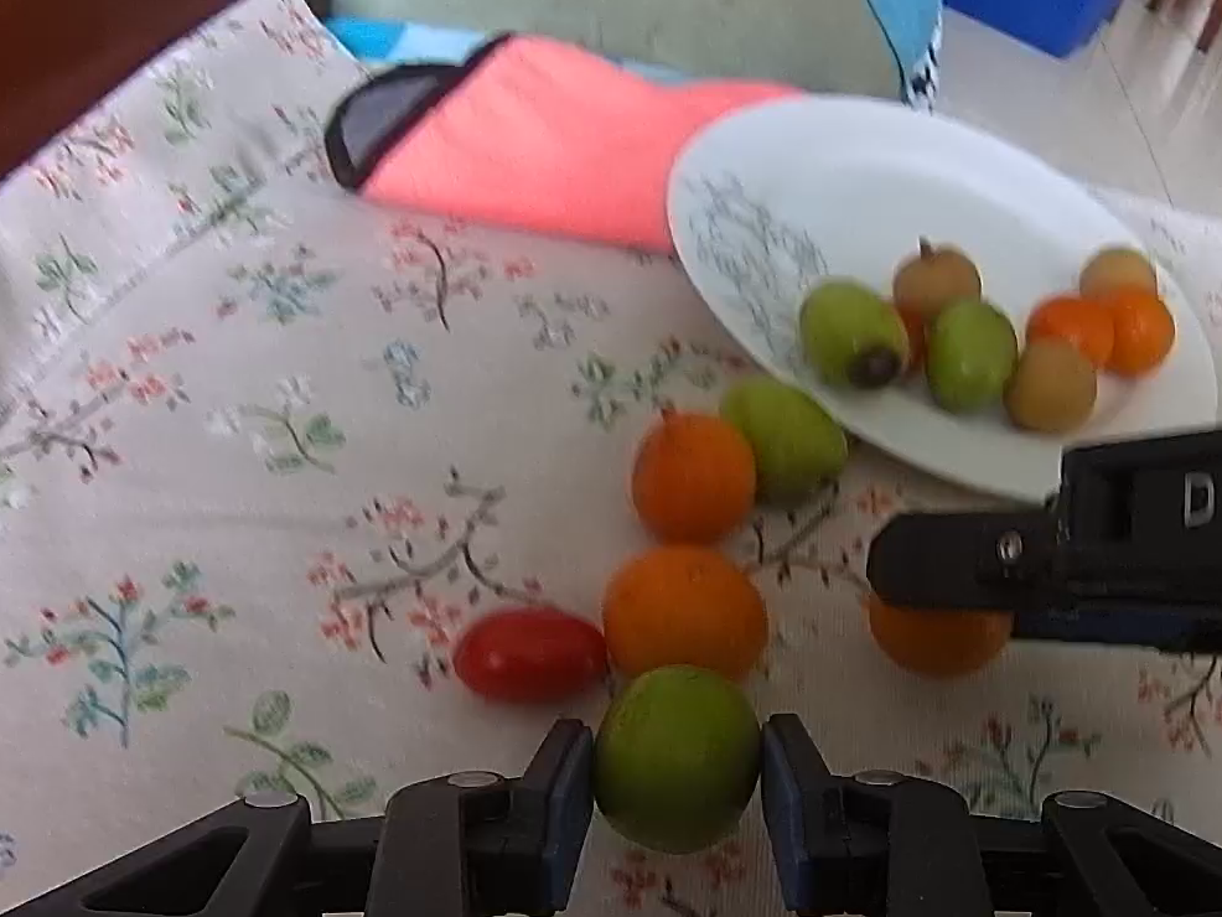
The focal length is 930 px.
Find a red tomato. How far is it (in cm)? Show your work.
Location: (534, 653)
Endpoints: (454, 655), (606, 655)
Span in pixels = 606 - 454 = 152 px
Physical span ~ 3.1 cm
Depth = focal length * physical span / span in pixels = 930 * 3.1 / 152 = 19.0 cm
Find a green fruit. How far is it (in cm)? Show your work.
Location: (679, 736)
Endpoints: (647, 847), (706, 671)
Span in pixels = sqrt((706 - 647)**2 + (847 - 671)**2) = 186 px
Physical span ~ 2.9 cm
Depth = focal length * physical span / span in pixels = 930 * 2.9 / 186 = 14.5 cm
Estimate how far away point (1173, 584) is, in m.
0.11
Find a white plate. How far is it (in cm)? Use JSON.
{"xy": [790, 195], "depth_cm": 31.4}
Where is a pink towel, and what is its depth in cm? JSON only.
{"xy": [548, 138], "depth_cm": 30.0}
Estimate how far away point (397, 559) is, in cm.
20.7
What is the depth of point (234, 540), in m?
0.20
